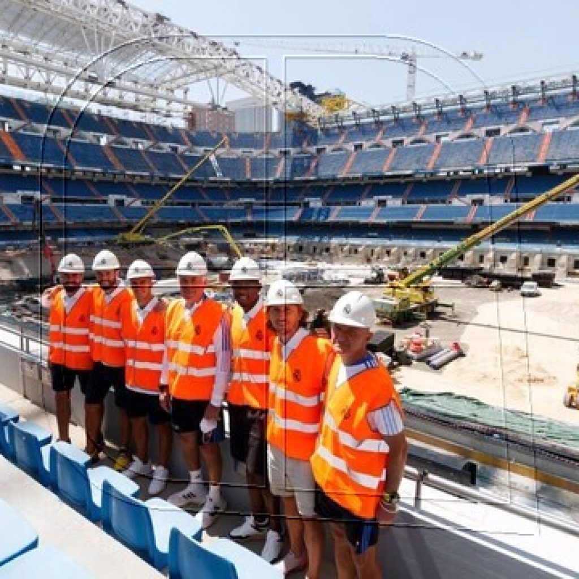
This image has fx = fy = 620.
Tell me which of the white hard hat at column 354, row 311 and the man wearing orange safety vest at column 252, row 405 sits nearer to the lens. Answer in a sentence.
The white hard hat sits closer.

distance camera the orange safety vest at column 354, row 441
[cm] Answer in a sentence.
It's 296 cm away.

Say the depth of the spot at pixel column 472, row 497. [cm] Tell me briefly.
333 cm or so.

Depth to the spot at pixel column 285, row 399, please. [cm] Answer in a sentence.
It's 333 cm away.

